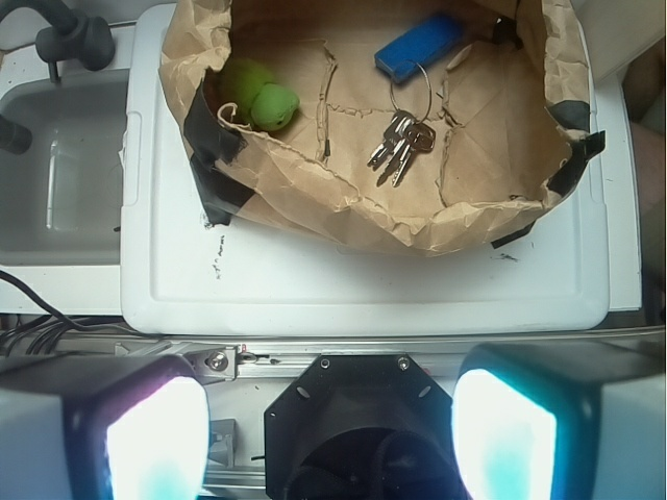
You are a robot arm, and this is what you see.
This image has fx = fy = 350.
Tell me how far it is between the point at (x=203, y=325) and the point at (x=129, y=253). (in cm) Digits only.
8.9
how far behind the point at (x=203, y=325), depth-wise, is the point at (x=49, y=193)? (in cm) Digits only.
8.9
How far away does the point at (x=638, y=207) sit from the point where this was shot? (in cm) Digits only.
28.2
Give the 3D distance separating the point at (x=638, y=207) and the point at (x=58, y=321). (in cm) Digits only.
53.0
